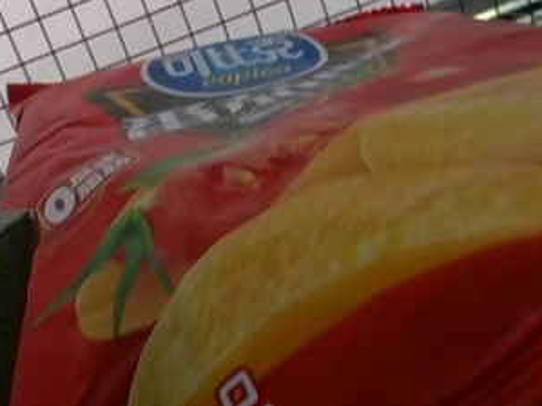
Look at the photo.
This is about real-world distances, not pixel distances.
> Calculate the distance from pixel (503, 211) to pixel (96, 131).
The distance is about 11.5 cm.
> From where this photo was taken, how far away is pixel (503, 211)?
Estimated at 7.2 cm.
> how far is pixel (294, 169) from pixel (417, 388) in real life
Best guess: 4.8 cm.
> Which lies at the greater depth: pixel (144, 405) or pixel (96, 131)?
Pixel (96, 131) is farther.
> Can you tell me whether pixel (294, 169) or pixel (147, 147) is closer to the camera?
The nearer one is pixel (294, 169).
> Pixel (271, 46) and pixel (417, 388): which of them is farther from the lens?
Pixel (271, 46) is further away.
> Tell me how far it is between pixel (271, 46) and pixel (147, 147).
That's roughly 7.0 cm.
